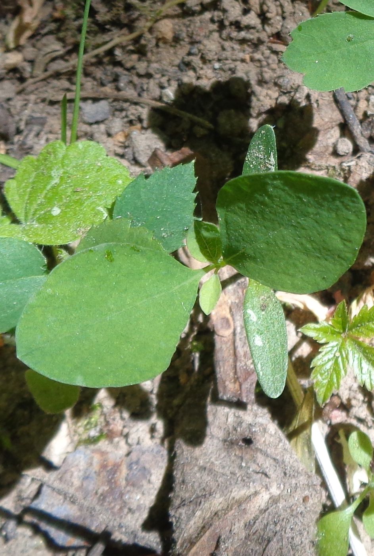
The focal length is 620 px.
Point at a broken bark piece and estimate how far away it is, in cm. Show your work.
Position in the image: (232, 343)
Edge pixels: (227, 266), (236, 401)
Apparent span = sqrt((236 - 227)^2 + (401 - 266)^2) = 135 px
True span: about 2.4 cm
Distance = focal length * true span / apparent span = 620 * 2.4 / 135 = 11.0 cm
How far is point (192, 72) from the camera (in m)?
0.12
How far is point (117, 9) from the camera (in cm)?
12.5
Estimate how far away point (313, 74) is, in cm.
9.7
